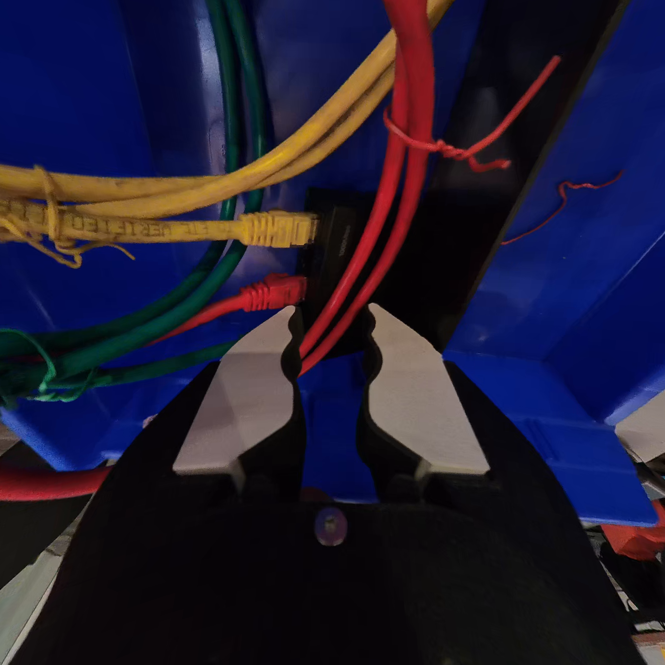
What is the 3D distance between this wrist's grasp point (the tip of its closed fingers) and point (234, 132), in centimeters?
8.8

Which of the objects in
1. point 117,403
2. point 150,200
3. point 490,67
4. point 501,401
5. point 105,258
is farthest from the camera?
point 501,401

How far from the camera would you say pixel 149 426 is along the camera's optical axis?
0.07 m

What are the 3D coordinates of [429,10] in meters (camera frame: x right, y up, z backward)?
(0.024, 0.079, -0.069)

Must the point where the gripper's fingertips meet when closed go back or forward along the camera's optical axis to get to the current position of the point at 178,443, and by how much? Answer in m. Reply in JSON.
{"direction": "back", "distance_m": 0.076}

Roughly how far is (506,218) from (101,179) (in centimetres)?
10.2

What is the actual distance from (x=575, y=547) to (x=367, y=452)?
4.3cm

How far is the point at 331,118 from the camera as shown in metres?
0.08

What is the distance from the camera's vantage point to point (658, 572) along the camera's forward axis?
1960mm

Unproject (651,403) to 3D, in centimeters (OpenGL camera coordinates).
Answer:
(27.5, -6.1, -24.0)

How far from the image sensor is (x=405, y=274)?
0.465 feet

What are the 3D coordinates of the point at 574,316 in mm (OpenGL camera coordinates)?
(160, 10, -184)

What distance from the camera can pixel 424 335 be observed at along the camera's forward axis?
0.12m

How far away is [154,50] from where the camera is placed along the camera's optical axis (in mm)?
108

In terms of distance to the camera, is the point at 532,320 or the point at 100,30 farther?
the point at 532,320

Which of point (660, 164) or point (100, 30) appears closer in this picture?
point (100, 30)

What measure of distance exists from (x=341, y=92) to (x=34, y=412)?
144 millimetres

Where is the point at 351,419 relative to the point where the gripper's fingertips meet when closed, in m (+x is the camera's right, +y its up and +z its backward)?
(0.010, -0.059, -0.012)

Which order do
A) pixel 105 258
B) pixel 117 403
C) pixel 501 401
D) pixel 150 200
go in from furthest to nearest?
1. pixel 501 401
2. pixel 117 403
3. pixel 105 258
4. pixel 150 200

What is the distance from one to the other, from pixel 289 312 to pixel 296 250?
5.5cm

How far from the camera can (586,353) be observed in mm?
182

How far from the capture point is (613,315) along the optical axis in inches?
6.65

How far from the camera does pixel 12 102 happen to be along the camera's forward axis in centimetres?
7.6

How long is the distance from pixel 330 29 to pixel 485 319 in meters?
0.17

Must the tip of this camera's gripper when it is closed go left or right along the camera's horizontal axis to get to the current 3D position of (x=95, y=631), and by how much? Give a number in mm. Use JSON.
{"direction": "left", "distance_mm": 33}

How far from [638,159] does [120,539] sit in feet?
0.74

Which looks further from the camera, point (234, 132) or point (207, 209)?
point (207, 209)
